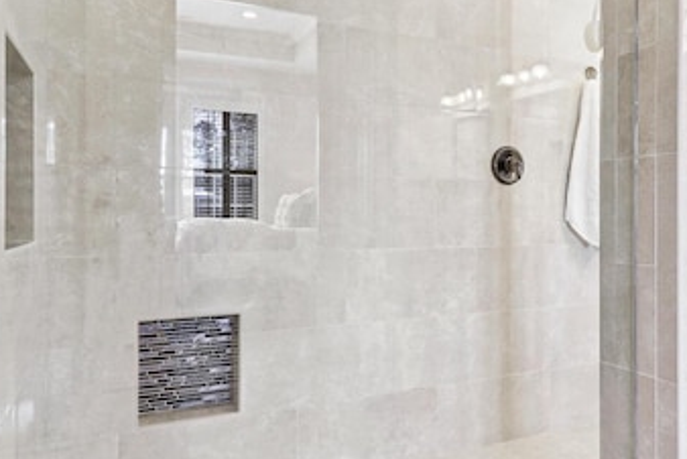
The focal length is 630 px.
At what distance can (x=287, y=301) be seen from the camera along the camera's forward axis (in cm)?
220

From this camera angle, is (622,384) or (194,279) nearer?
(622,384)

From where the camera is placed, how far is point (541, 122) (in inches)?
91.7

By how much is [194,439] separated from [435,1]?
5.66 ft

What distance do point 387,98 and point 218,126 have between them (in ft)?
1.93

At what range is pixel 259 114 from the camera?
2119 millimetres

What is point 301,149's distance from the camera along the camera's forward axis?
2.16 metres

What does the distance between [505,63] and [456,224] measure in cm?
65

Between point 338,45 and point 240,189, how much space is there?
0.61 metres

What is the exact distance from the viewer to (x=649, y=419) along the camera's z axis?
1624 millimetres

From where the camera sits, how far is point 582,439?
208cm

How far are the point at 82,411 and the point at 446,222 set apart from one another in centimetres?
131

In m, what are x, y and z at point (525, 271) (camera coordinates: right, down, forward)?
(0.72, 0.16, 2.37)

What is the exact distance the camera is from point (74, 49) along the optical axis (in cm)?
199

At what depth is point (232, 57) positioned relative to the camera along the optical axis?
2.11 metres

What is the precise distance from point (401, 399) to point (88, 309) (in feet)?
3.48

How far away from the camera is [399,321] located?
2.32 meters

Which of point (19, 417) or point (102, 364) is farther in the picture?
point (102, 364)

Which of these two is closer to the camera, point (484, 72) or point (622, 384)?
point (622, 384)

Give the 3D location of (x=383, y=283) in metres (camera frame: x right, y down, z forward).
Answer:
(0.15, 0.20, 2.29)

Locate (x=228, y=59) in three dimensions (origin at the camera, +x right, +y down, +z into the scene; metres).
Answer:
(-0.35, -0.54, 2.11)
